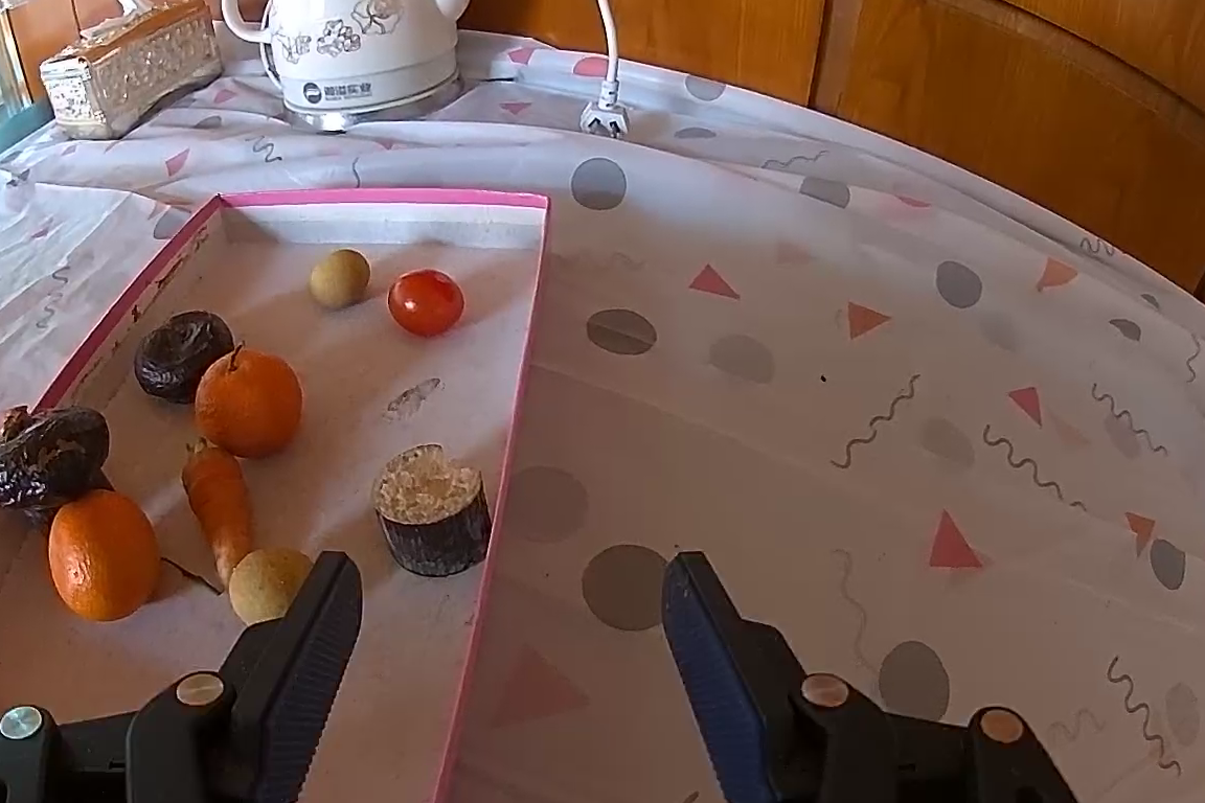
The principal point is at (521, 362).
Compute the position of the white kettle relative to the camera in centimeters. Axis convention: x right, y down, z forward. -10.6, -26.7, 39.6
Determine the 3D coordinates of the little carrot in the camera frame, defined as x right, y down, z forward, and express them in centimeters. -9.5, 3.8, 19.3
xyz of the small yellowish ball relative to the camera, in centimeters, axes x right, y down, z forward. -6.8, 5.5, 16.8
